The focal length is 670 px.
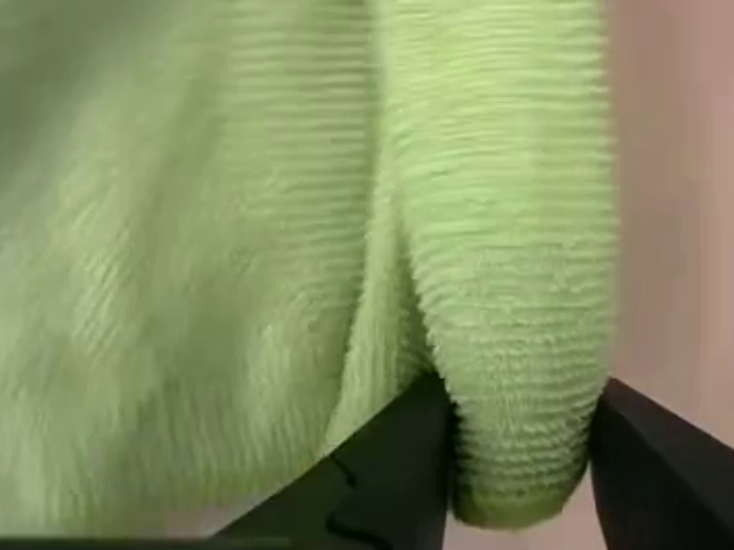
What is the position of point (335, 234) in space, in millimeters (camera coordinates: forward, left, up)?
(106, 4, 6)

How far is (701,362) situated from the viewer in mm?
134

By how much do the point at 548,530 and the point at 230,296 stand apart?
76 millimetres

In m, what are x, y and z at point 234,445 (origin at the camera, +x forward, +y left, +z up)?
(0.105, 0.020, -0.026)

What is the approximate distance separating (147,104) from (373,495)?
65 millimetres

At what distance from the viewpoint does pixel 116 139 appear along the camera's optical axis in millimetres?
100

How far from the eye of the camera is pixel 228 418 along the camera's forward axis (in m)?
0.105

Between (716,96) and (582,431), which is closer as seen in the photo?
(582,431)

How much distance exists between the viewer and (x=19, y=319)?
97mm

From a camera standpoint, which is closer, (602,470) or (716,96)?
(602,470)

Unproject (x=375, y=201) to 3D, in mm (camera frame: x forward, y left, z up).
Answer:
(106, -2, 11)

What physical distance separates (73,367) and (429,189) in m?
0.055

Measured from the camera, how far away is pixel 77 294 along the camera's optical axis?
9.8cm

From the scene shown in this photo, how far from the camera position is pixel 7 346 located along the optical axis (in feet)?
0.316

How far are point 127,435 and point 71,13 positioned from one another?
58mm

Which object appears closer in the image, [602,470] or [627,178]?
[602,470]

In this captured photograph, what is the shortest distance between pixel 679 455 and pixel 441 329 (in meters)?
0.038

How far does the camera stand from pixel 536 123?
0.308ft

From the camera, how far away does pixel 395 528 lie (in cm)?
6.2

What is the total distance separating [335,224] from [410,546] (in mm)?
53

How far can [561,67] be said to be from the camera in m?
0.094
